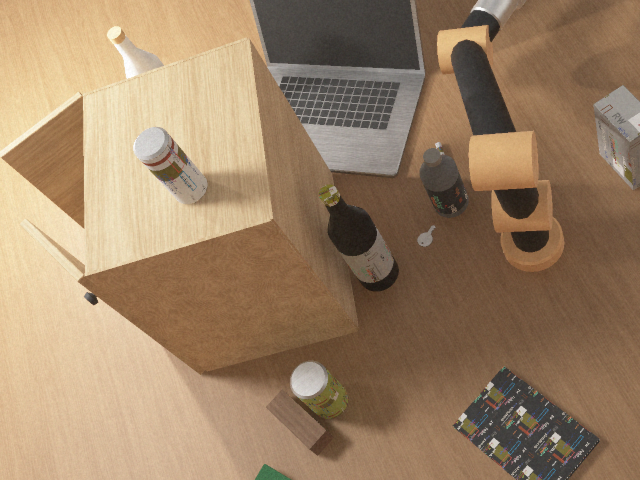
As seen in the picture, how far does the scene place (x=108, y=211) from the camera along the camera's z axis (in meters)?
1.410

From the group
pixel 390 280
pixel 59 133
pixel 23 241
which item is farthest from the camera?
pixel 23 241

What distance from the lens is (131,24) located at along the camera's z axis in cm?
221.6

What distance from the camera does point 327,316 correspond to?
159.7 centimetres

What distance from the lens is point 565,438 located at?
145.5cm

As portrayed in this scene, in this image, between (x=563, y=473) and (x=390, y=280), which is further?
(x=390, y=280)

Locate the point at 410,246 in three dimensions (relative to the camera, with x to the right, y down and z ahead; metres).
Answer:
(0.166, 0.012, 1.710)

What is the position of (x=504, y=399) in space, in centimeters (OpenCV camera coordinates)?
(29.9, 25.8, 151.3)

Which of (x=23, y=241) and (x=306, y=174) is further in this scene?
(x=23, y=241)

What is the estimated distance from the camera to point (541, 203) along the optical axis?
1464mm

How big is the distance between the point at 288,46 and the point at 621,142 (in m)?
0.739

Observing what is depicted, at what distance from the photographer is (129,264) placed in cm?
135.6

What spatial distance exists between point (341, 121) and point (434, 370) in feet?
1.840

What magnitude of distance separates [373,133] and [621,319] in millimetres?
601

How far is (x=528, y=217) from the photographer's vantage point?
1.475 metres

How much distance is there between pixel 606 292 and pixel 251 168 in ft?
2.091

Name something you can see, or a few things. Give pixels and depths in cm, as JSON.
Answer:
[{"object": "can", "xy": [319, 389], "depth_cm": 150.6}]

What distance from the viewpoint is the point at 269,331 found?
1.617m
